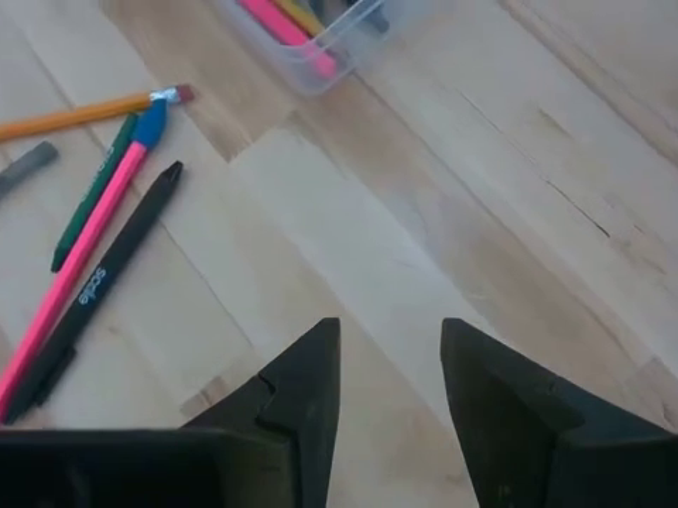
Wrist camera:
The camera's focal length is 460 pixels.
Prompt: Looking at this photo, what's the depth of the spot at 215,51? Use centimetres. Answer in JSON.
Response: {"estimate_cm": 24.6}

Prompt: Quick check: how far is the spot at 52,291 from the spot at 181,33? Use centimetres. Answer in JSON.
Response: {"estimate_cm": 15.0}

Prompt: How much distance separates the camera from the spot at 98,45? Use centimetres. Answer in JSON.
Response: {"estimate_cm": 25.5}

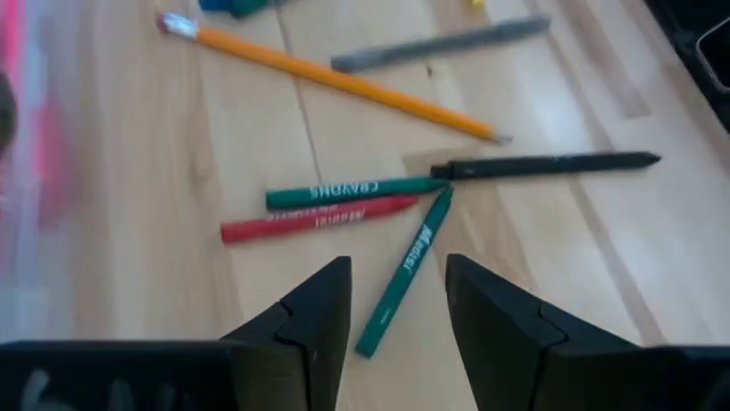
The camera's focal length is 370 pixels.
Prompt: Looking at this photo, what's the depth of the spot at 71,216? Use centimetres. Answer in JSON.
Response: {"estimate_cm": 14.4}

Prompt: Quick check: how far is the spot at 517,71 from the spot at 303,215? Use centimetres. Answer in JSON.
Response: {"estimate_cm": 15.9}

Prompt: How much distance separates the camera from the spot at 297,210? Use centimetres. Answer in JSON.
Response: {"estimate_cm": 16.3}

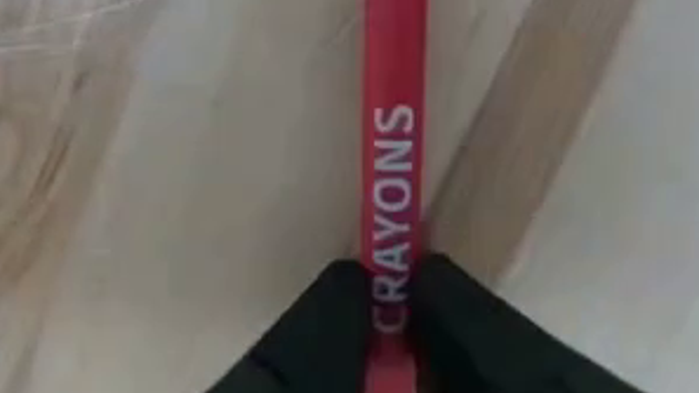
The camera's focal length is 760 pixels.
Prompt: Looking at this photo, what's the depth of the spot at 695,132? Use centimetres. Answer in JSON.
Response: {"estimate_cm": 10.4}

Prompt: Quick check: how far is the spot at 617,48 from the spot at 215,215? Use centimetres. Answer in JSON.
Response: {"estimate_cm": 5.8}

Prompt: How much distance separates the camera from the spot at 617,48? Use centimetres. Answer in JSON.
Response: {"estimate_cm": 10.0}

